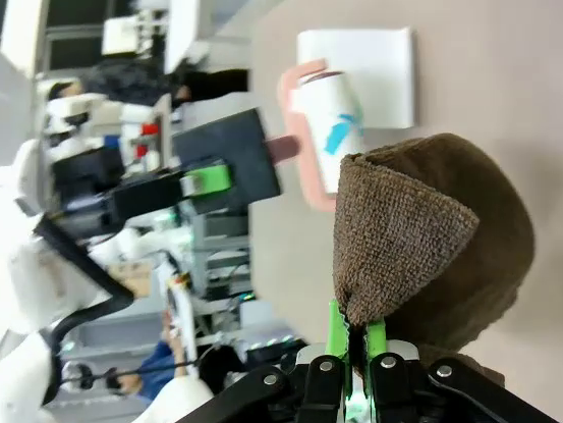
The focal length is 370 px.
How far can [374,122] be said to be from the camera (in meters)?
0.34

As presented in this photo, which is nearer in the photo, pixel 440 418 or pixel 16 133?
pixel 440 418

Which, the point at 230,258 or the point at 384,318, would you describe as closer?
the point at 384,318

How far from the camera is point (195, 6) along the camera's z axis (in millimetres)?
1266

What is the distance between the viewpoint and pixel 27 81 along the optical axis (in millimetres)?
3631

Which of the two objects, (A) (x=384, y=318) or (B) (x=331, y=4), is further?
(B) (x=331, y=4)

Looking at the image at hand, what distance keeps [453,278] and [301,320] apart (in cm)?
52.4

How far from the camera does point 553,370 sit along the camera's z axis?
22.3cm

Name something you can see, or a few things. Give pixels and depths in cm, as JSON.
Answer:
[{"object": "brown cloth", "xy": [419, 245], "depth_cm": 10.1}]

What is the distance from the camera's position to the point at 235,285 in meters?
2.19

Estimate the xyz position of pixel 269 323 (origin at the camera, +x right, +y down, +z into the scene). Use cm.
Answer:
(-7.7, 70.3, 226.5)

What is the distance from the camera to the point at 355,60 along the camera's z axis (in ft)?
1.10

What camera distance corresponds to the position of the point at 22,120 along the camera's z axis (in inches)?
139.47

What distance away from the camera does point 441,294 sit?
123 millimetres

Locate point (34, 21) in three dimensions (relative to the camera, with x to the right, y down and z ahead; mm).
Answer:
(-3080, -2366, 3468)

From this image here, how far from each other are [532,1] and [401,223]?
0.855ft

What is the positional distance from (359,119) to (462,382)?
0.24m

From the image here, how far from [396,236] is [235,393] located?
0.06 meters
